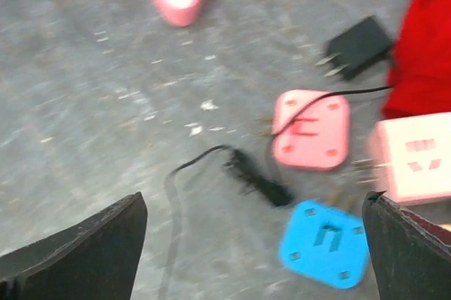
Question: Using the usual image convention with the origin at the top-left corner, which has a smaller row index: the plug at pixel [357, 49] or the pink adapter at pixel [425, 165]?
Answer: The plug

Question: If the pink adapter were pushed straight toward the plug, which way would it move from the camera's view, right or left?
Answer: Left

Question: Suppose the pink adapter gets towed away from the plug. Which side of the pink adapter is at the front, left or right?
Answer: Right

